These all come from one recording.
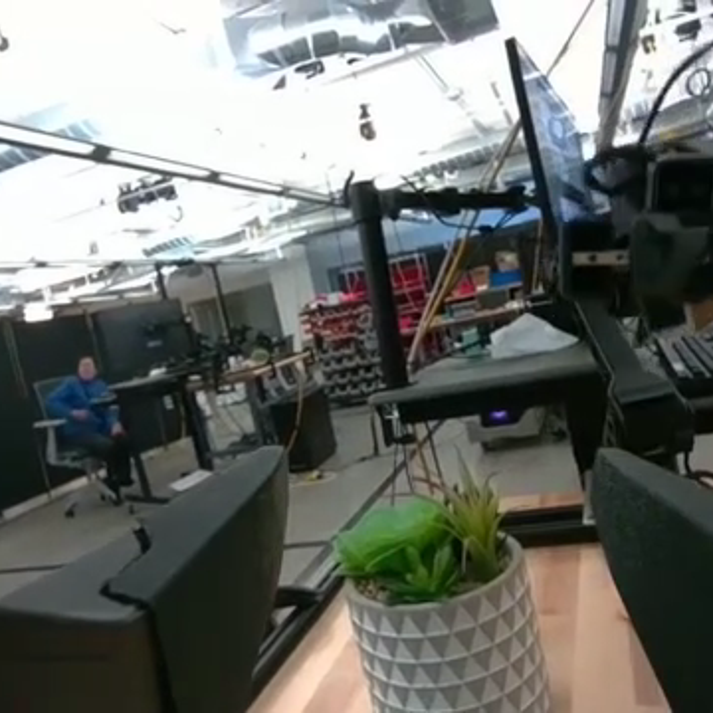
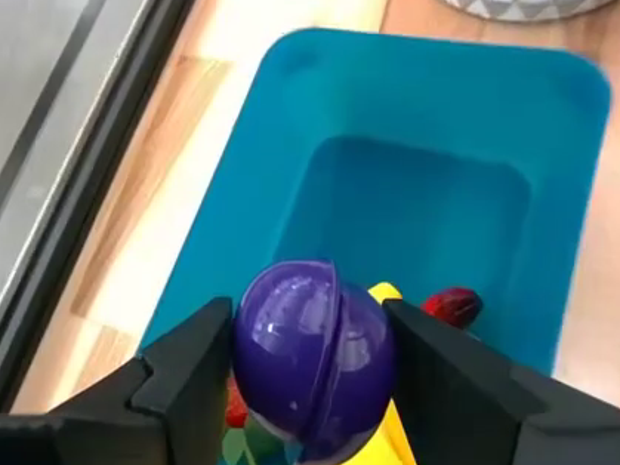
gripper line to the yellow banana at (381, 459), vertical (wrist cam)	Down 7.3 centimetres.
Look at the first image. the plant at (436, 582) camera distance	44.9 centimetres.
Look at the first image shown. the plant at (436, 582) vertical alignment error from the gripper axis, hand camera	Down 24.3 centimetres.
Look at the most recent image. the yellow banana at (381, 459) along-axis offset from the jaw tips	3.1 centimetres.
